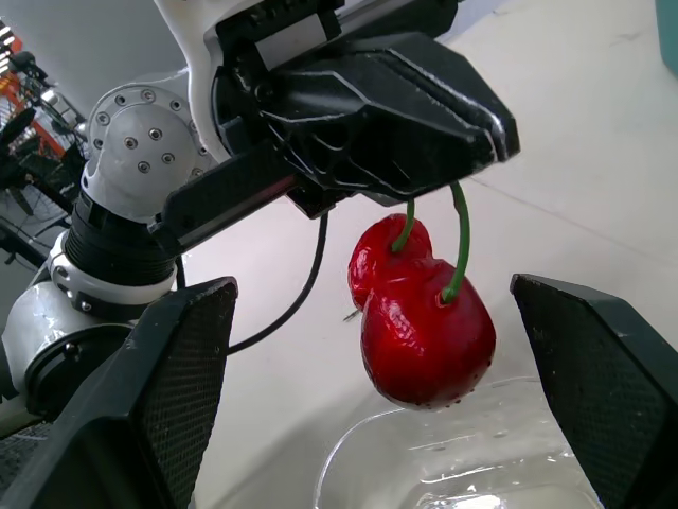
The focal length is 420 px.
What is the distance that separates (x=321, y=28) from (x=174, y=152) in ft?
0.364

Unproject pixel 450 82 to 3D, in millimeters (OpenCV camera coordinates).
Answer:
(17, -26, 63)

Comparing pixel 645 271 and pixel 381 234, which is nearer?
pixel 381 234

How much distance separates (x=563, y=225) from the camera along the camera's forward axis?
33.6 cm

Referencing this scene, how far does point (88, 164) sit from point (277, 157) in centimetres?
12.9

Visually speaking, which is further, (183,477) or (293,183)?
(293,183)

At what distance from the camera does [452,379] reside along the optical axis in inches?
3.29

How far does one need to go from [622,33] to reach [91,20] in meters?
0.567

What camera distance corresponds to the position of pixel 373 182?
0.277 feet

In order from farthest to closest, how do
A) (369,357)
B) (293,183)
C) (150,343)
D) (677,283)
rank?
(677,283) > (293,183) > (369,357) > (150,343)

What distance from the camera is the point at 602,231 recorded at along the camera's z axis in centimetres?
31.3

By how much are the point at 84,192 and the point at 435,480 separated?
0.835 ft

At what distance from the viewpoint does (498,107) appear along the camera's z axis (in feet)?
0.193

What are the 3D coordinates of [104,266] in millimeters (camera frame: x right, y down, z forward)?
(-124, 6, 214)

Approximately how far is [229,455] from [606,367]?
33.7 centimetres

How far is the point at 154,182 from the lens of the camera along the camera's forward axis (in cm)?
19.2

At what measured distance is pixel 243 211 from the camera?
0.119 metres

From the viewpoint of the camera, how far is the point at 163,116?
0.177m

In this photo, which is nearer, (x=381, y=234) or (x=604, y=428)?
(x=604, y=428)

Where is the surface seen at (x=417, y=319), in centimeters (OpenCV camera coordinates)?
(1.6, 1.3, 8.5)

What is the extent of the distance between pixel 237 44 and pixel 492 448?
247mm

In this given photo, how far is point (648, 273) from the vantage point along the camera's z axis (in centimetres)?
27.3

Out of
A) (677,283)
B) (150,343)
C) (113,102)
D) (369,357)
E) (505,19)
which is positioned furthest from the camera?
(505,19)
